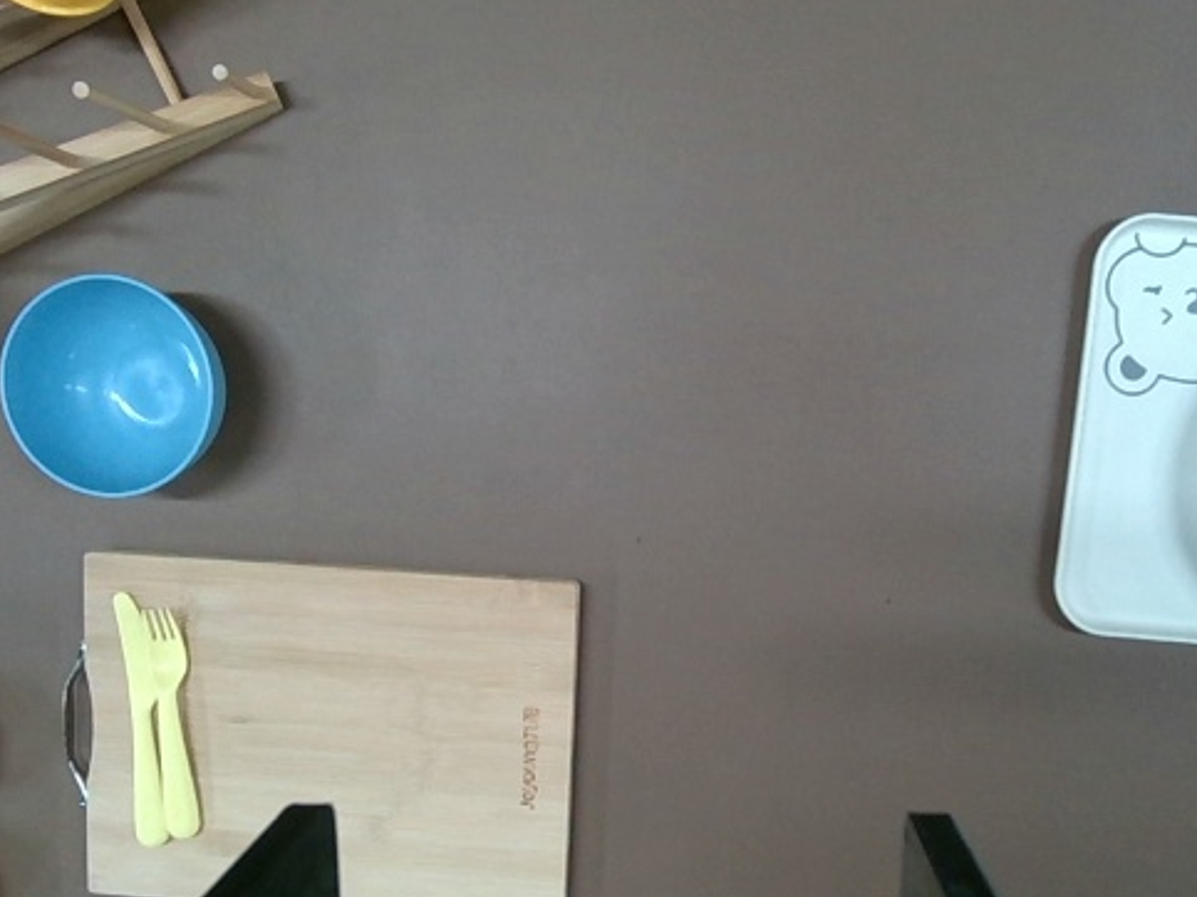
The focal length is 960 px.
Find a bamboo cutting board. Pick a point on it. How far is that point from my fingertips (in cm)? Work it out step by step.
Where the fingertips would meet: pixel (621, 866), depth ≈ 16.4 cm
Bamboo cutting board: pixel (395, 697), depth ≈ 63.1 cm
Forward = object depth - fingertip depth = 63.1 - 16.4 = 46.7 cm
Right of the fingertips ≈ -17.8 cm
Down from the fingertips ≈ 6.5 cm
Straight-line distance = √(forward² + right² + down²) = √(46.7² + (-17.8)² + 6.5²) = 50.4 cm
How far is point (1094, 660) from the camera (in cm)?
62.5
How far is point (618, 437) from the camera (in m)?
0.622
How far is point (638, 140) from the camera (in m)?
0.604
